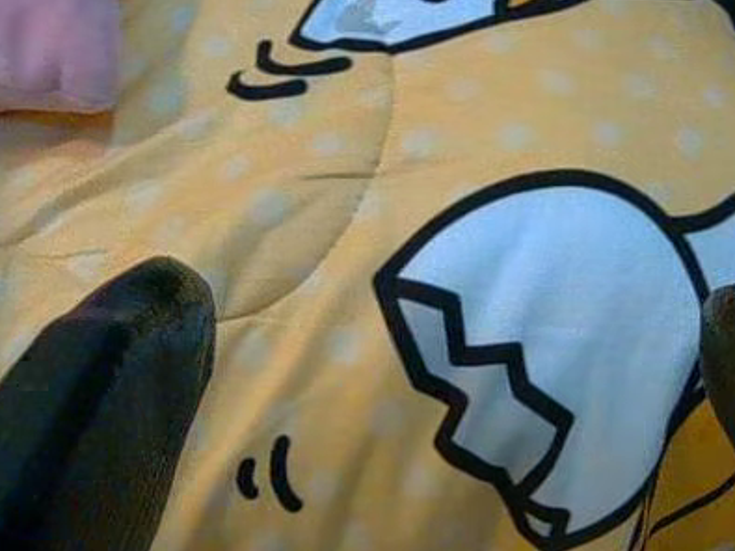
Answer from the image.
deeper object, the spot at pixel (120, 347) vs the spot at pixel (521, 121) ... The spot at pixel (521, 121)
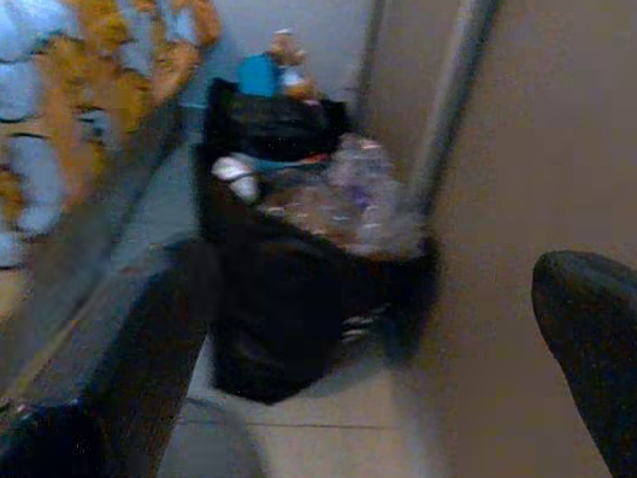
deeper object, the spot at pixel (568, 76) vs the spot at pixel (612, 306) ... The spot at pixel (568, 76)
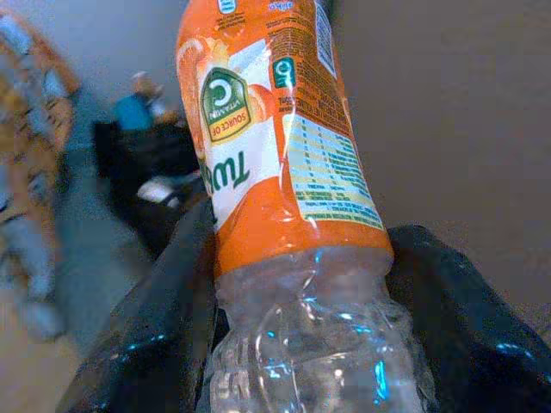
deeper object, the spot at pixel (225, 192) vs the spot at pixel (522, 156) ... The spot at pixel (522, 156)
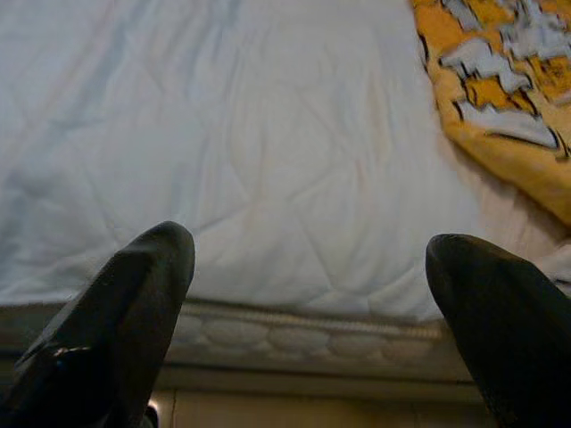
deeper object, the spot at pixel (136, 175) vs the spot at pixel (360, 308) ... The spot at pixel (360, 308)
